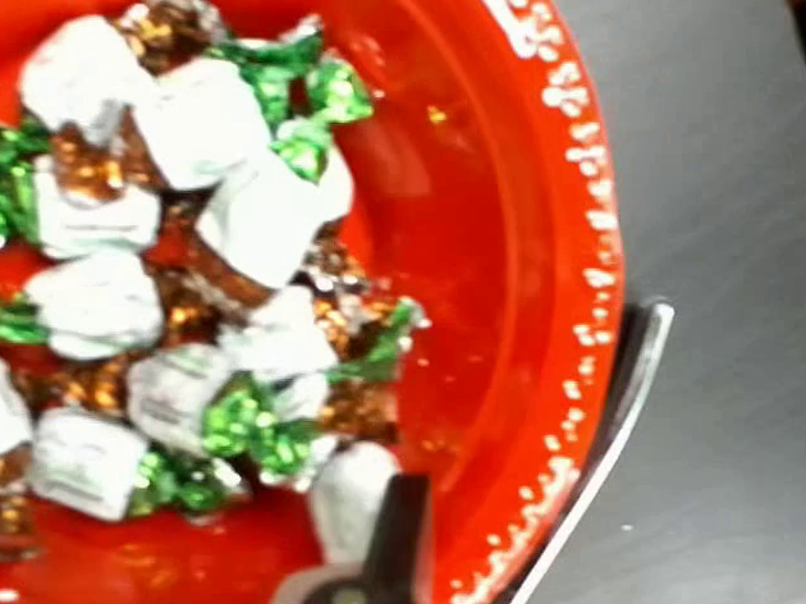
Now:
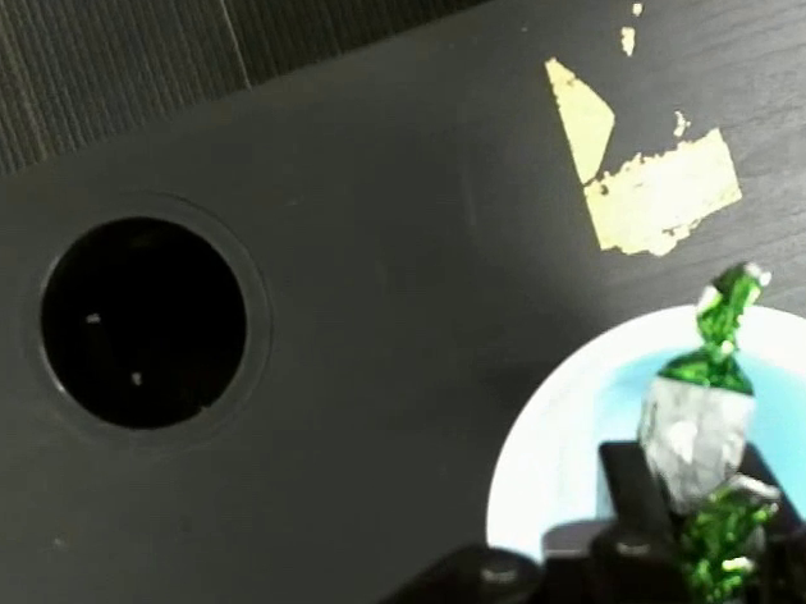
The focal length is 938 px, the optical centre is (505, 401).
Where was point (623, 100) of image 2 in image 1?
out of view
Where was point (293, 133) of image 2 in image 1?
out of view
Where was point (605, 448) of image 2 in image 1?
moved
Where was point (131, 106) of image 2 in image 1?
out of view
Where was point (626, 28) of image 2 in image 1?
out of view
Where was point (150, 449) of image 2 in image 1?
out of view
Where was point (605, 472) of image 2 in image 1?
moved
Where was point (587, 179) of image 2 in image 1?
out of view
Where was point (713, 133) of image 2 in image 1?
out of view
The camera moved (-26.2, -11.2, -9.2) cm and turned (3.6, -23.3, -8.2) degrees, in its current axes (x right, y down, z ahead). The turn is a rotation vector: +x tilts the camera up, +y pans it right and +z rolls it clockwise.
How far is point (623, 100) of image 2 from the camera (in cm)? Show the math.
In image 1: out of view, so can't triangulate
Estimated depth ~ 31.1 cm
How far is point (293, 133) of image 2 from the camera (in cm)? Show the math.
In image 1: out of view, so can't triangulate
Estimated depth ~ 31.7 cm
